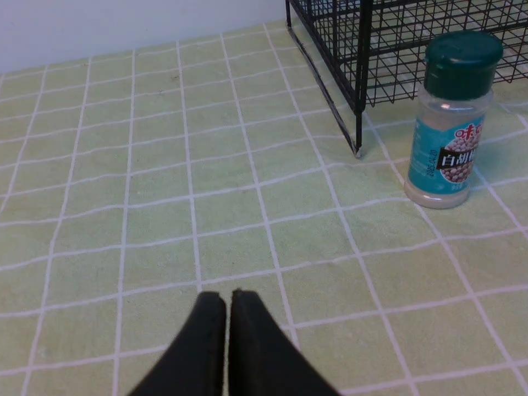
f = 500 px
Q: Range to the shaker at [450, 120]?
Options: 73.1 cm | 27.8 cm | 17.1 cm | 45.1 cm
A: 27.8 cm
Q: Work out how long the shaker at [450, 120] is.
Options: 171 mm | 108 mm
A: 108 mm
